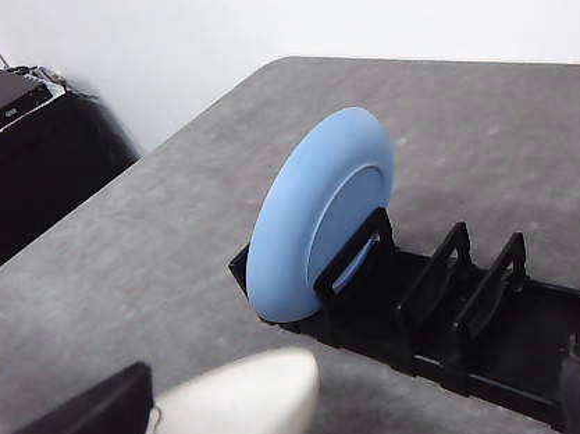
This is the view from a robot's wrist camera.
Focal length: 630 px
How much length does the blue plate located at x=334, y=177 have?
7.2 inches.

What's the spatial distance between the blue plate located at x=334, y=177 and the black rack located at x=486, y=333?
6.9 inches.

What's the camera depth reading for the blue plate located at x=334, y=177?
19.0 inches.

